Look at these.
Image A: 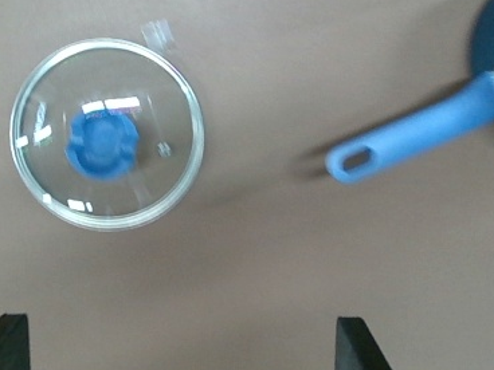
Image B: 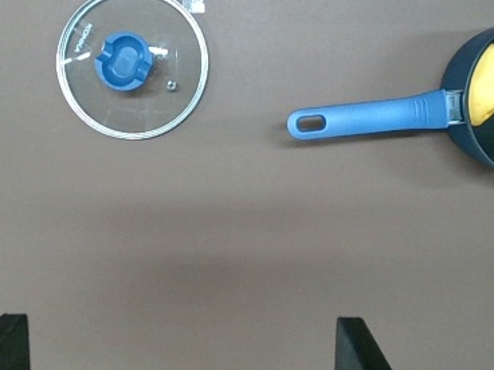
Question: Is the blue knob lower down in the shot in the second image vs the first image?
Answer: No.

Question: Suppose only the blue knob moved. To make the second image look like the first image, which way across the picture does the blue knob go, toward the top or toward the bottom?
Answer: Toward the bottom.

